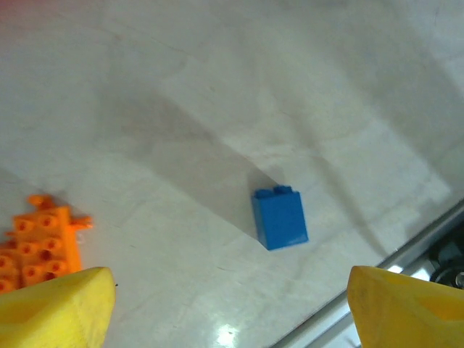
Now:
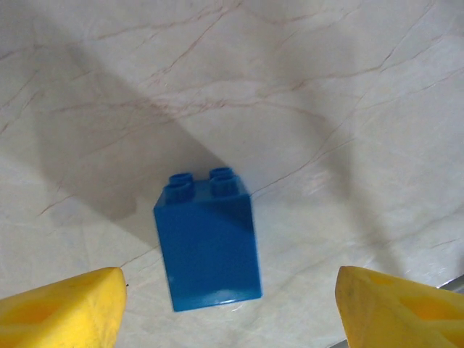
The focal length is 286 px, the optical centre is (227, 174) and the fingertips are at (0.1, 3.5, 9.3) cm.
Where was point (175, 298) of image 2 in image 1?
[269, 243]
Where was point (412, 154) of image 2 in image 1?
[369, 174]
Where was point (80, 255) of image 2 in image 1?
[205, 237]
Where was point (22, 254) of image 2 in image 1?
[175, 238]
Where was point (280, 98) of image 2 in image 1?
[302, 151]
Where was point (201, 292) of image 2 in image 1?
[281, 240]
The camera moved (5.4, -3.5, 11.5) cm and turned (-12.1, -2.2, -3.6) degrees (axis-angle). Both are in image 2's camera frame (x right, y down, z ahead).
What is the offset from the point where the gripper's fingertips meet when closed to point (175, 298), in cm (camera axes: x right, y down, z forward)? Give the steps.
Same point in image 1: (269, 243)
Lens distortion: small
With the camera's turn undone = (269, 243) rotated by (12.1, 2.2, 3.6) degrees = (276, 184)
Disparity in y = 184 − 298 = -114 px
Pixels from centre = 184 − 174 = 10 px
Depth = (focal length × move down − pixels from centre × move ahead) / disparity = (286 × (-3.5) − 10 × 11.5) / (-114) = (-1001 − 115) / (-114) = -1116 / (-114) = 9.8 cm
Right of the camera = (x − centre x) × depth / focal length = (175 − 227) × 9.8 / 286 = -1.8 cm
Down from the camera = (y − centre y) × depth / focal length = (298 − 174) × 9.8 / 286 = 4.2 cm
Offset = (right, down, depth) − fingertips = (-1.8, 4.2, 9.8) − (0.1, 3.5, 9.3) = (-1.9, 0.7, 0.5) cm
Between the fingers? yes
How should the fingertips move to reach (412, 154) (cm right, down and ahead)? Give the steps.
Same point in image 1: (369, 174)
Lens distortion: small
With the camera's turn undone = (369, 174) rotated by (12.1, 2.2, 3.6) degrees = (388, 122)
Disparity in y = 122 − 154 = -32 px
Pixels from centre = 122 − 174 = -52 px
Depth = (focal length × move down − pixels from centre × move ahead) / disparity = (286 × (-3.5) − (-52) × 11.5) / (-32) = (-1001 − (-598)) / (-32) = -403 / (-32) = 12.6 cm
Right of the camera ≈ 8.3 cm
Down from the camera ≈ -0.9 cm
Offset = (right, down, depth) − fingertips = (8.3, -0.9, 12.6) − (0.1, 3.5, 9.3) = (8.2, -4.4, 3.3) cm
Between the fingers? no
